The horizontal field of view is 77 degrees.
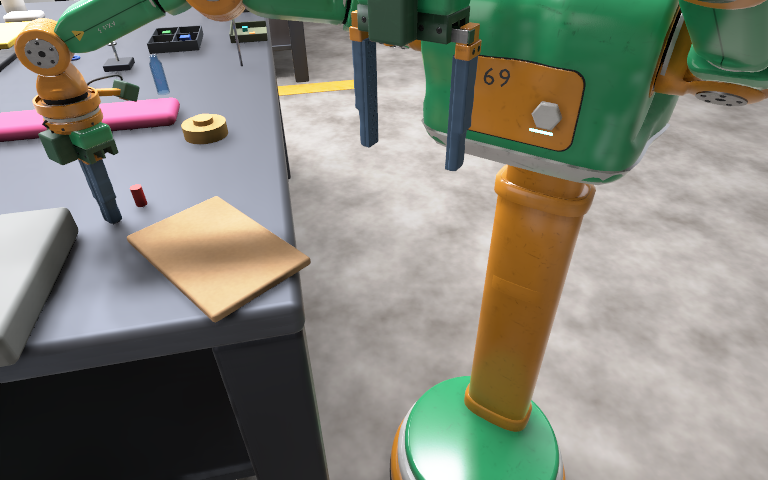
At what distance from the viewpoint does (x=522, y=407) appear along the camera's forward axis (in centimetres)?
109.0

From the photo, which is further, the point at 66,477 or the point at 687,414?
the point at 687,414

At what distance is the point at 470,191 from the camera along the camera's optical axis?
2.35 meters

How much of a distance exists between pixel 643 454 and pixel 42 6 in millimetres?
2500

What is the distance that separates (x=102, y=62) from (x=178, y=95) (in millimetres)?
372

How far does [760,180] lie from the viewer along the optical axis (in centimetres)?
239.9

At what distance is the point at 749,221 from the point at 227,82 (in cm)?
221.5

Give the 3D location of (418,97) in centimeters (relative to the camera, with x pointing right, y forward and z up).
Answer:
(23.5, 331.5, 97.0)

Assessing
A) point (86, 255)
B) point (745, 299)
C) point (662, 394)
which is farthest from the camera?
point (745, 299)

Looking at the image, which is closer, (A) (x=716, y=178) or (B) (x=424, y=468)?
(B) (x=424, y=468)

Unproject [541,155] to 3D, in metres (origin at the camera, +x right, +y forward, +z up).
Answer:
(0.176, 0.545, 0.095)

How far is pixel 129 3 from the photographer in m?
0.54

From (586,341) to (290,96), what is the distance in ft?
8.40

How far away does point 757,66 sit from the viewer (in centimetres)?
37.6

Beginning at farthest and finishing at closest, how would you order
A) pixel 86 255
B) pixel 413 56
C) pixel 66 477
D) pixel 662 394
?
pixel 413 56 > pixel 662 394 > pixel 66 477 > pixel 86 255

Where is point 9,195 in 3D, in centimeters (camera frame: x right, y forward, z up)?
(-58.4, 76.0, 6.9)

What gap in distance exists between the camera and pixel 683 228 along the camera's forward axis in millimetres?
2093

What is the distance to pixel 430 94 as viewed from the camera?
0.59 metres

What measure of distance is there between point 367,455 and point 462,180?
149.5 centimetres

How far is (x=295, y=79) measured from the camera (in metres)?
3.56

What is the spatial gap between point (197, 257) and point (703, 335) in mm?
1667

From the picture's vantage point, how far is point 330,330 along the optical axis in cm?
165.7

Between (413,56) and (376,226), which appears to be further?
(413,56)
